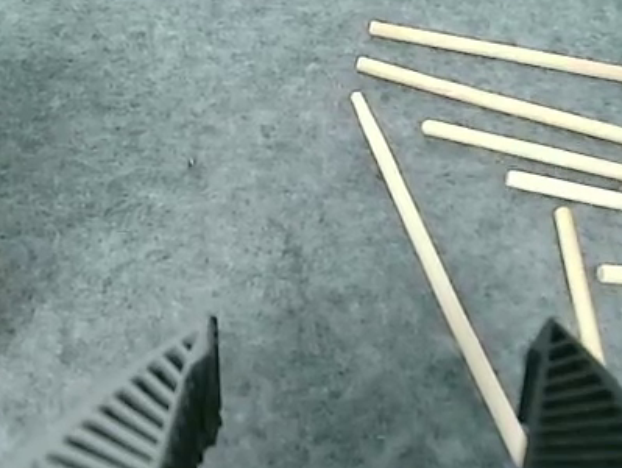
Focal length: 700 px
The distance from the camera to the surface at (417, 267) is 0.213 metres.
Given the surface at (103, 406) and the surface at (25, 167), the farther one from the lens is the surface at (25, 167).
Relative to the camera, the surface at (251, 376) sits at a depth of 0.193 metres.
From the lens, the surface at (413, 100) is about 0.245 metres away.
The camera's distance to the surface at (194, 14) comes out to 0.259 metres.
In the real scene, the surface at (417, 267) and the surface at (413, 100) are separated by 0.065 metres, point to point.
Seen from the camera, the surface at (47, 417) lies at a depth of 0.183 metres.
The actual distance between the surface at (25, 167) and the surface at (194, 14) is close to 0.086 metres.
